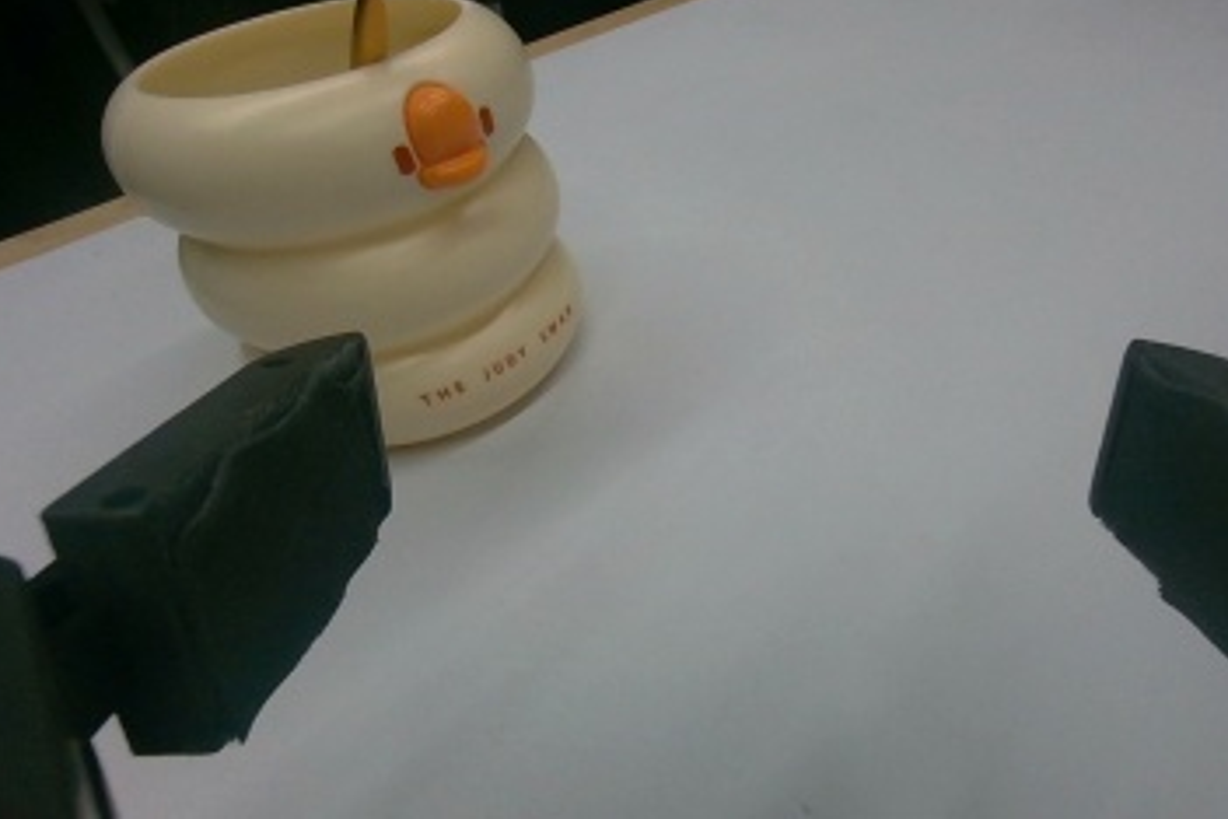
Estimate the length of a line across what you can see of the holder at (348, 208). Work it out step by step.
True span ~ 9.6 cm
Edges: (187, 280), (546, 161)
Span in pixels = sqrt((546 - 187)**2 + (280 - 161)**2) = 378 px
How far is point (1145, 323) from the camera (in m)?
0.23
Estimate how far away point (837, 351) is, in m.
0.23
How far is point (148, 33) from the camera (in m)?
1.40
